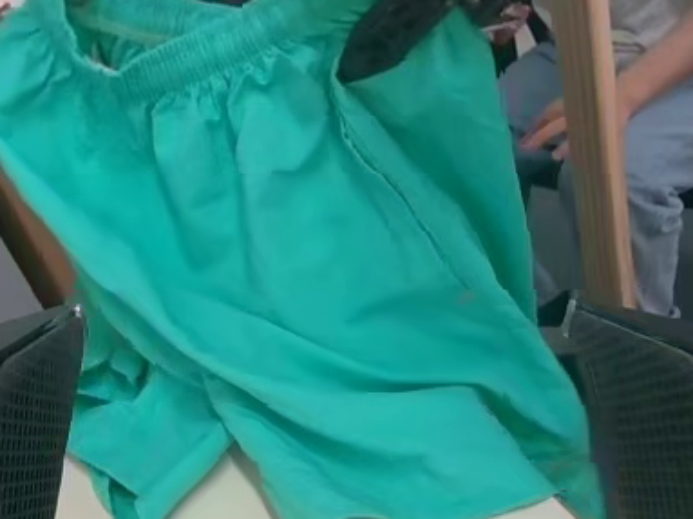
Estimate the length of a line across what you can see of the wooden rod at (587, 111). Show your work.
Physical span ≈ 4.1 cm
Edge pixels: (566, 114), (616, 109)
Span in the image = √((616 - 566)² + (114 - 109)²) = 50 px
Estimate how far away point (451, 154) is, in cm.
35.0
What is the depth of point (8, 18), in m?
0.36
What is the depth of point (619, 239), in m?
0.64
